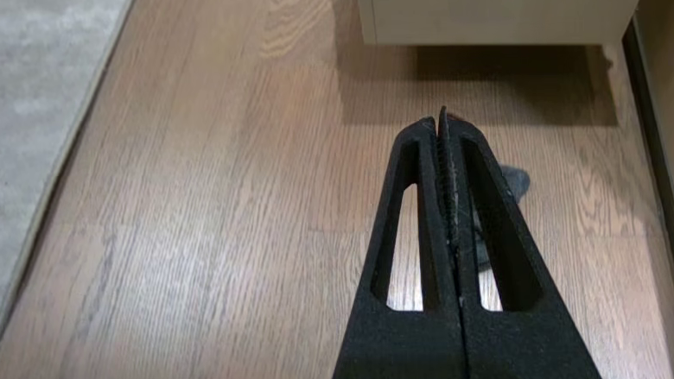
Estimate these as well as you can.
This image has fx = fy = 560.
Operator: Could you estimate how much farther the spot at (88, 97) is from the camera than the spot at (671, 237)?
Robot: by 9.5in
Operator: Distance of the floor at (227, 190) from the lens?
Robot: Roughly 33.6in.
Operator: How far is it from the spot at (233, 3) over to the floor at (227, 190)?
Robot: The distance is about 15.7in.
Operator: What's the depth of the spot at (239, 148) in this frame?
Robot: I'd estimate 34.9in.
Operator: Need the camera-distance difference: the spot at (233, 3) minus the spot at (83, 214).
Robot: It's 6.8in deeper.
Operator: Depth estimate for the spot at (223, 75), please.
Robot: Maybe 37.8in.
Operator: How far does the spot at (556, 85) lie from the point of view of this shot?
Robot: 34.5in from the camera.
